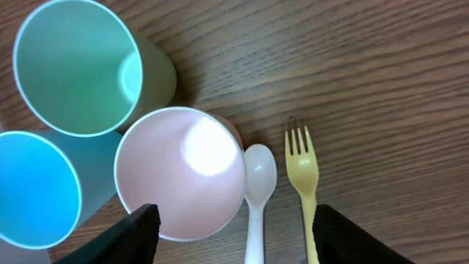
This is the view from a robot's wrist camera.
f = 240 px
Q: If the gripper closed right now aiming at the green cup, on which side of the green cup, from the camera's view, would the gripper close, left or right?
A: right
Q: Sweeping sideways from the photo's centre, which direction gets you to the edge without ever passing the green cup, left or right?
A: right
